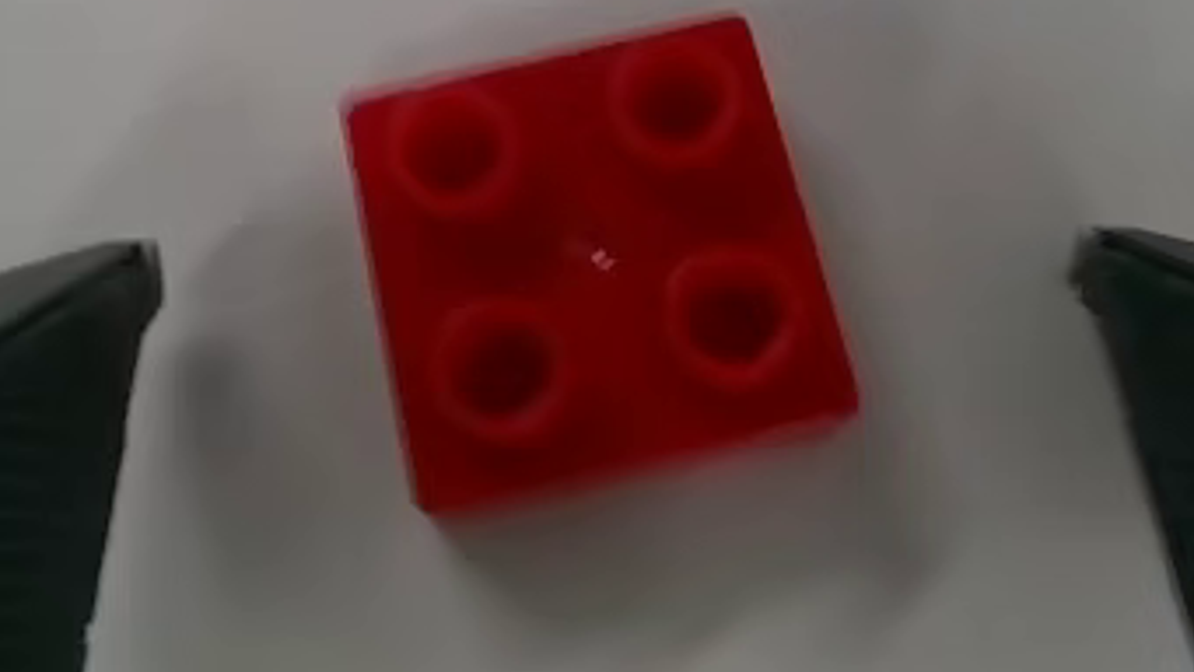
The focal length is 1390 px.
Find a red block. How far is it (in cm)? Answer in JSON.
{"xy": [604, 306], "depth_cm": 10.1}
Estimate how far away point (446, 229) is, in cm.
10.3
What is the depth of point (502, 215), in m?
0.103
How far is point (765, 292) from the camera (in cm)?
10.1
